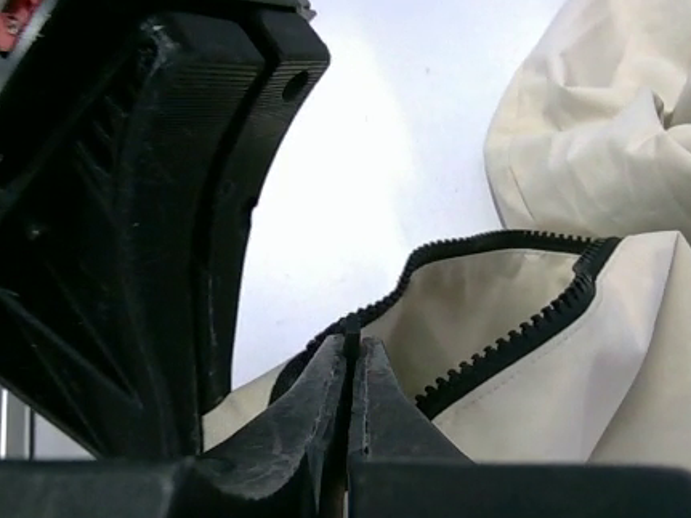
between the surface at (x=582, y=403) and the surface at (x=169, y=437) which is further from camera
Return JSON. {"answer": "surface at (x=582, y=403)"}
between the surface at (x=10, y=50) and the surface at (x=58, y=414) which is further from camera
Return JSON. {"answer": "surface at (x=58, y=414)"}
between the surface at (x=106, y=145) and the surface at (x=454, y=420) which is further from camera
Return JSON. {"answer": "surface at (x=454, y=420)"}
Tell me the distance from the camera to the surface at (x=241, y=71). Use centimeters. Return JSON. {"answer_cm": 11.8}
